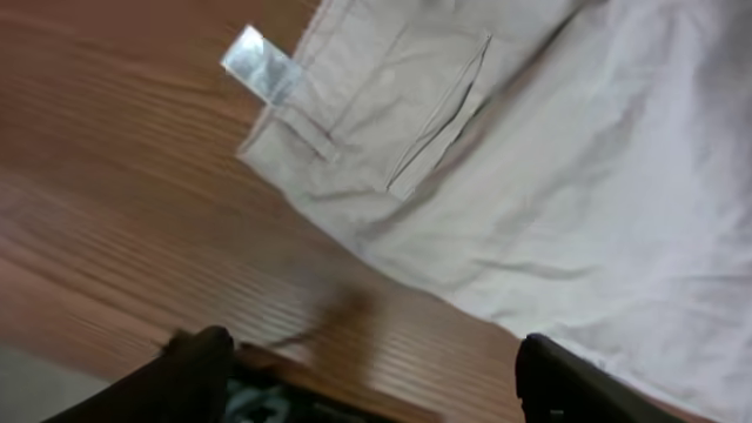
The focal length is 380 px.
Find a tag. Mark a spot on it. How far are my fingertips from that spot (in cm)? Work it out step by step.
Where the fingertips would meet: at (374, 347), depth ~ 9.5 cm
Tag: at (261, 65), depth ~ 29.3 cm
Ahead = object depth - fingertip depth = 29.3 - 9.5 = 19.8 cm
Right of the fingertips ~ -8.9 cm
Down from the fingertips ~ -14.7 cm
Total distance = sqrt(ahead**2 + right**2 + down**2) = sqrt(19.8**2 + (-8.9)**2 + (-14.7)**2) = 26.2 cm
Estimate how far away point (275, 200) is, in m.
0.31
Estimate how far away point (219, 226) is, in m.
0.31
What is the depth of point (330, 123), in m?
0.30
